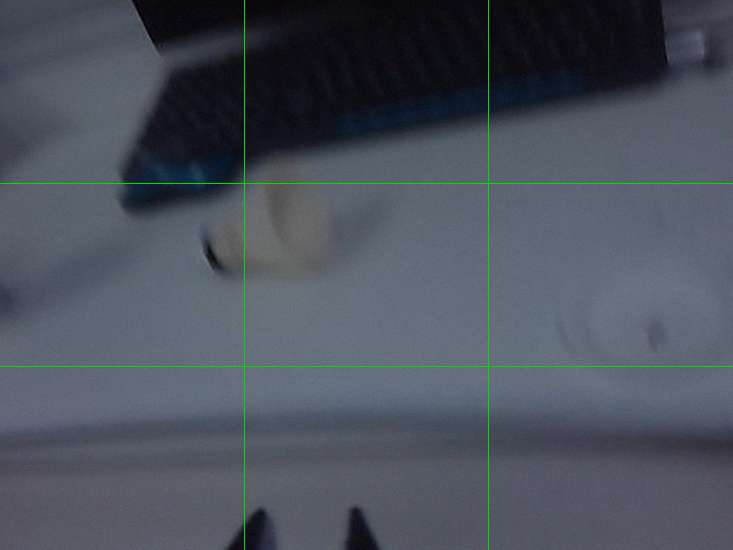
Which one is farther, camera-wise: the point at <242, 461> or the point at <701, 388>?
the point at <242, 461>
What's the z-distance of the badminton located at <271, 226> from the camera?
16 inches
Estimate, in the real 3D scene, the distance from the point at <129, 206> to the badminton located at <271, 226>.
8 inches
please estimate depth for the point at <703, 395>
10 inches
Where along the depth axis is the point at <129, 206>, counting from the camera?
22 inches
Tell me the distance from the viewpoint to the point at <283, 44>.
25 inches
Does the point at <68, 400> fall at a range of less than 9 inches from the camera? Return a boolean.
false
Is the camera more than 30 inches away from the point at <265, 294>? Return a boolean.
false
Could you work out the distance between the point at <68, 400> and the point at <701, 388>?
12 inches
